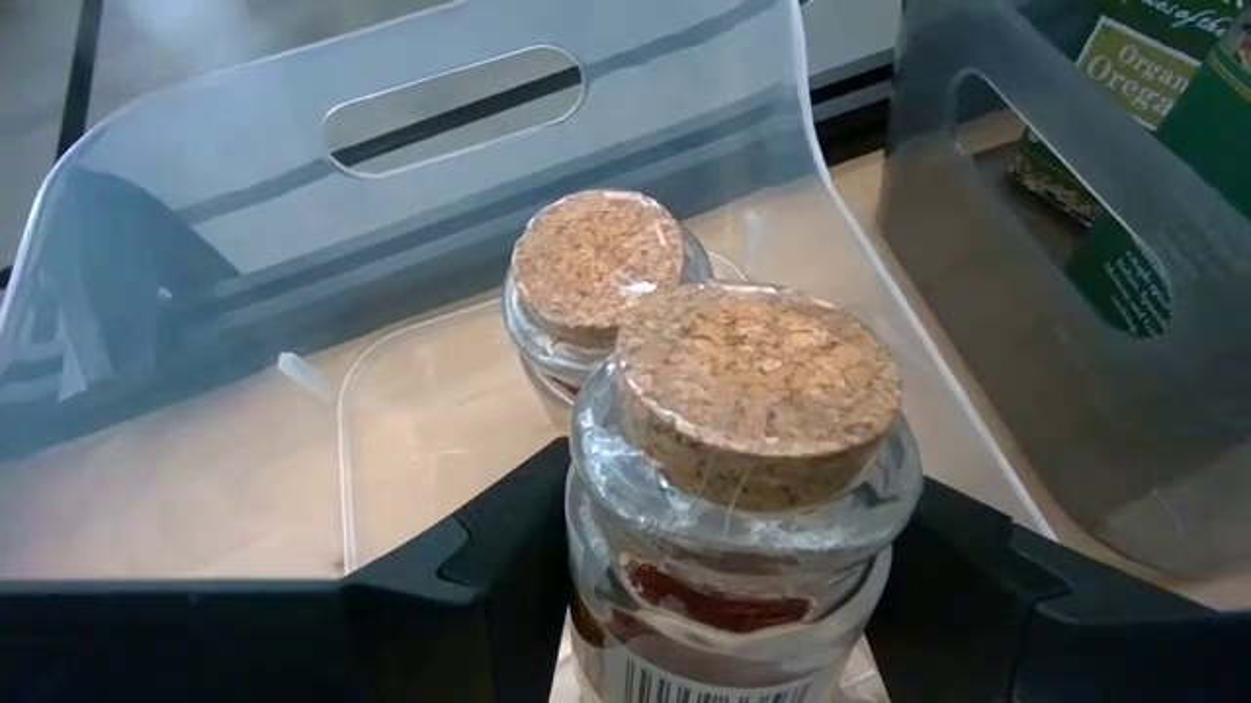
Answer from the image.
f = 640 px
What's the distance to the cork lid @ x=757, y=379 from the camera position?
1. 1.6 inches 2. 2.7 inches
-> 2
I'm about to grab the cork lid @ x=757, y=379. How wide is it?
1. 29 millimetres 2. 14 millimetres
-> 1
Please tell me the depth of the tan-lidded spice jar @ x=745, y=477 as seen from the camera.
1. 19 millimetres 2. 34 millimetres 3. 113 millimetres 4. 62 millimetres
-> 4
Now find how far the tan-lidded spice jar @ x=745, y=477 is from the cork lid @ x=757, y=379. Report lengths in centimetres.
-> 1.1 centimetres
